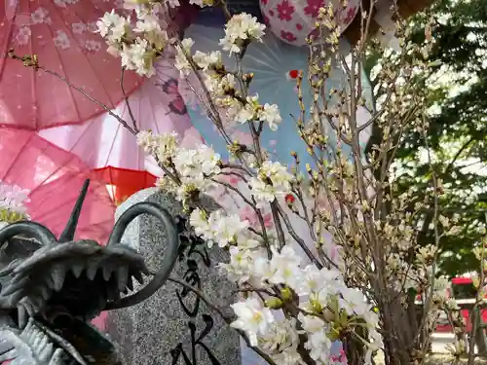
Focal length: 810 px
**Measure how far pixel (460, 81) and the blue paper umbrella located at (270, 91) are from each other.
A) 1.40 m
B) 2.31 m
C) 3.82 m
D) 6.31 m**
A) 1.40 m

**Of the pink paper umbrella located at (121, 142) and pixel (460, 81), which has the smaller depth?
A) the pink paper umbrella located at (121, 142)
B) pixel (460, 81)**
A) the pink paper umbrella located at (121, 142)

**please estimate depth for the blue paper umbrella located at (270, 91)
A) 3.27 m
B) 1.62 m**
A) 3.27 m

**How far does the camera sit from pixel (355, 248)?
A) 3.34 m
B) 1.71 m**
B) 1.71 m

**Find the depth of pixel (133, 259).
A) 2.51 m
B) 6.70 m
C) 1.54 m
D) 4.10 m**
C) 1.54 m

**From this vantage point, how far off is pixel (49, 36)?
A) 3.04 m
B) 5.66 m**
A) 3.04 m

